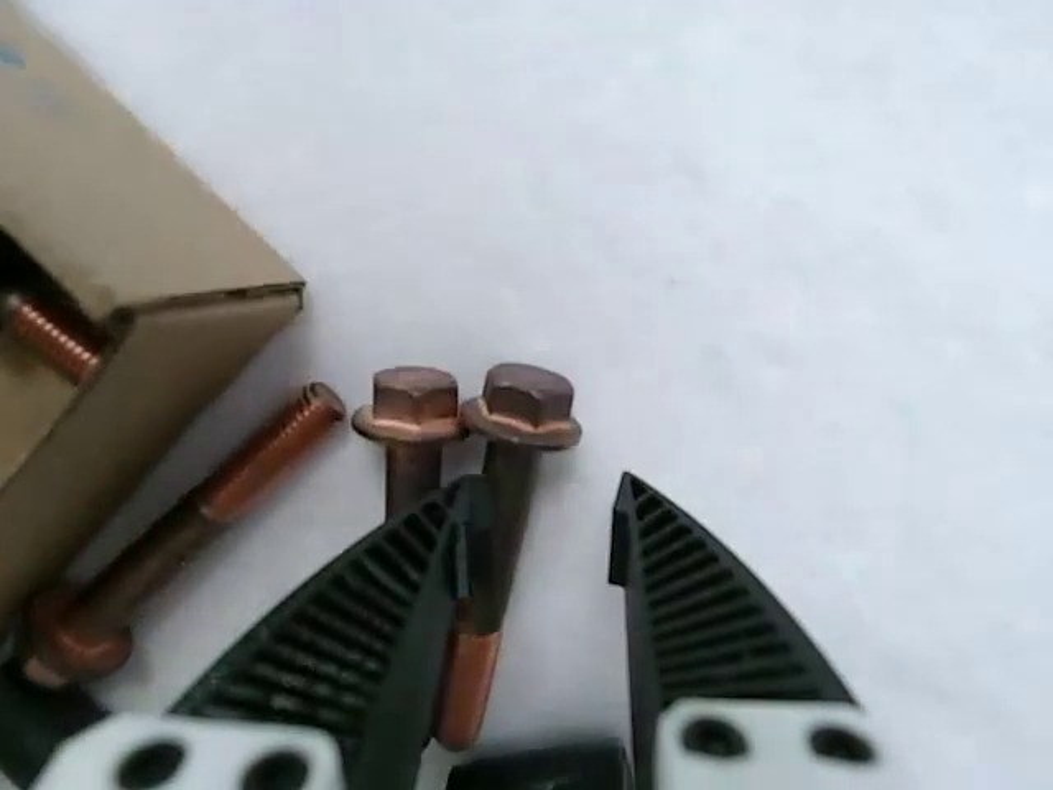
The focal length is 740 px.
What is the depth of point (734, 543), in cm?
14.6
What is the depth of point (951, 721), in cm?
14.6
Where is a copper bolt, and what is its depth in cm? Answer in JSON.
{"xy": [30, 321], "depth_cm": 13.1}
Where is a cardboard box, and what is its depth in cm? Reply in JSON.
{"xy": [119, 237], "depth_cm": 9.8}
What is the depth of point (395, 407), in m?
0.13
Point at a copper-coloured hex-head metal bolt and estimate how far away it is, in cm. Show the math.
Location: (78, 634)
Opposite edges: (25, 674), (319, 444)
Size in pixels = sqrt((319 - 25)**2 + (674 - 444)**2) = 373 px
Actual size ~ 7.2 cm
Depth = focal length * actual size / size in pixels = 740 * 7.2 / 373 = 14.3 cm
